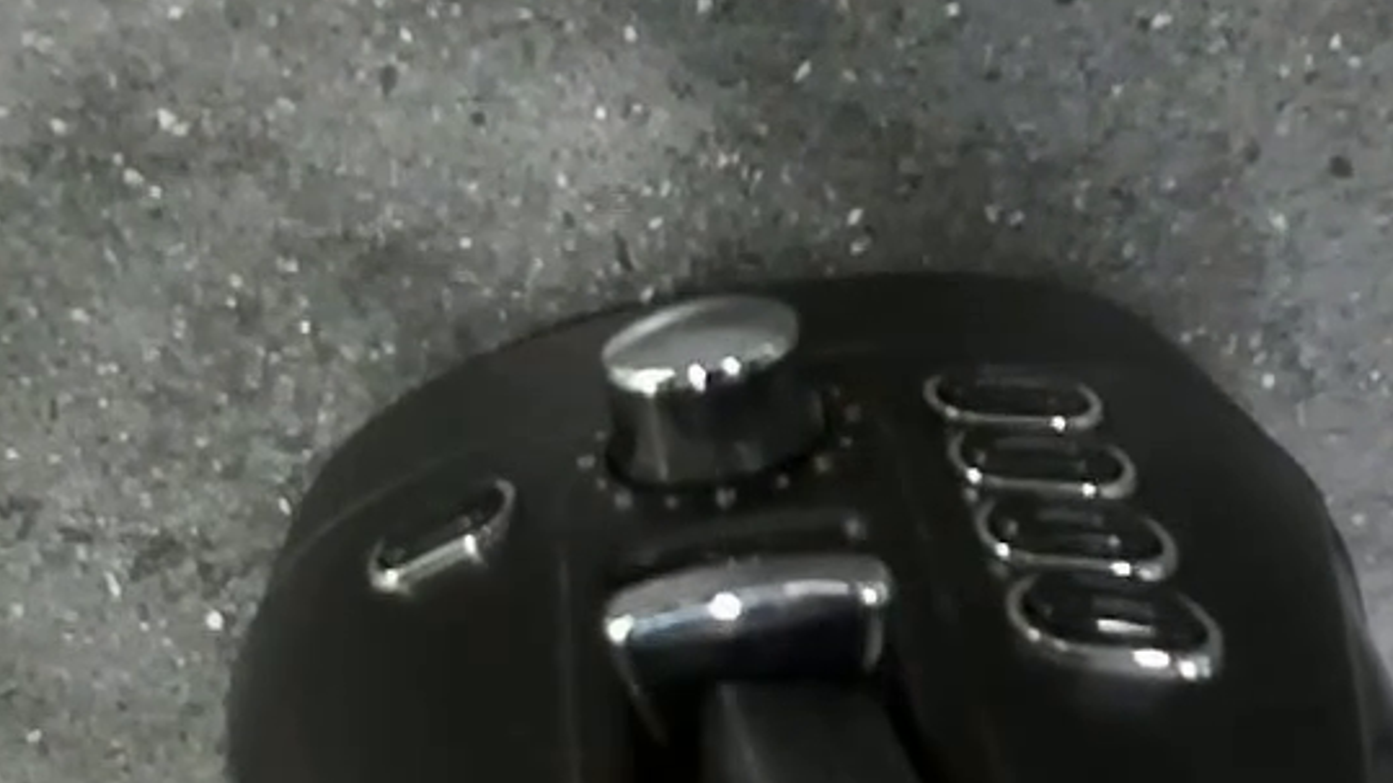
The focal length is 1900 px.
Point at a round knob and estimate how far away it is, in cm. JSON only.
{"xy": [706, 391], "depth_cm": 21.4}
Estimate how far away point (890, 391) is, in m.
0.236
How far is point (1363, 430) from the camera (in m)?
0.293
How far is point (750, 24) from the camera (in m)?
0.264
